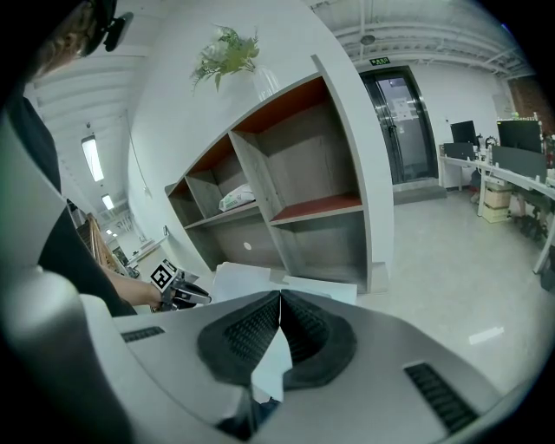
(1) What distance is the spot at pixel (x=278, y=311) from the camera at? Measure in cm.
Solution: around 9.9 cm
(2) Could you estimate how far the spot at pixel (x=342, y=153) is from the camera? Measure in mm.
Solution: around 312 mm
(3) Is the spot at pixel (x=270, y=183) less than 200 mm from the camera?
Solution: no
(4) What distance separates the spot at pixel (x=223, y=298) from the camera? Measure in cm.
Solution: around 35.8 cm
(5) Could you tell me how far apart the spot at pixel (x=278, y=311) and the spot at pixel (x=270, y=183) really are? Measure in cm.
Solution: around 36.9 cm
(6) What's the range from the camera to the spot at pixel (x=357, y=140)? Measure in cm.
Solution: around 28.1 cm
